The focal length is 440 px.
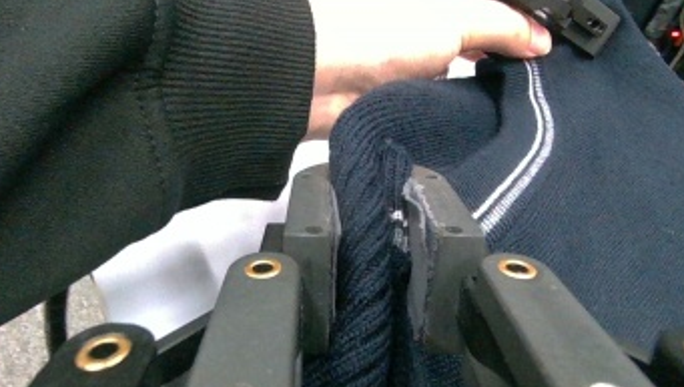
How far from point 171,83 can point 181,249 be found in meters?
0.125

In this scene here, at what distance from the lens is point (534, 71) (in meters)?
0.221

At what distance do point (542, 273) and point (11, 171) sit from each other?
109mm

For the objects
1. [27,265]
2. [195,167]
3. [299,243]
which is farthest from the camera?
[195,167]

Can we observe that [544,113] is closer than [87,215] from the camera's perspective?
No

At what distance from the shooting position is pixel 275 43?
0.136m

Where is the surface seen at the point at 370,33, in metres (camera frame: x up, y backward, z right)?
(0.058, -0.158, 0.010)

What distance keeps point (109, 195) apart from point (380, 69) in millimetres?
105

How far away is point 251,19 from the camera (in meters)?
0.130

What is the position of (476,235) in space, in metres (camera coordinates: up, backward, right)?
(-0.008, -0.081, 0.025)

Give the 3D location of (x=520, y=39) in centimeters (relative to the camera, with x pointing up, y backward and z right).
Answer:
(7.0, -19.8, 8.1)

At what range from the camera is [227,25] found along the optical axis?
125mm

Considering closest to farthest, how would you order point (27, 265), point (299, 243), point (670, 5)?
point (299, 243) < point (27, 265) < point (670, 5)

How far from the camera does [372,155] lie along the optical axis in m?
0.118

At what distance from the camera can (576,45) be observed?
0.234 metres

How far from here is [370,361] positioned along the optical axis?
0.278 feet

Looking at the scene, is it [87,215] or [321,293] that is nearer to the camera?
[321,293]

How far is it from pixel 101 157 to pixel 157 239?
0.126 metres

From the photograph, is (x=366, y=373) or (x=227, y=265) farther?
(x=227, y=265)

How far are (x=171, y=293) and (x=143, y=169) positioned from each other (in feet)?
0.347

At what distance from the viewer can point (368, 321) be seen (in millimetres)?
88

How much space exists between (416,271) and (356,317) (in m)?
0.016

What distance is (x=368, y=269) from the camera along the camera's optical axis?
3.62 inches
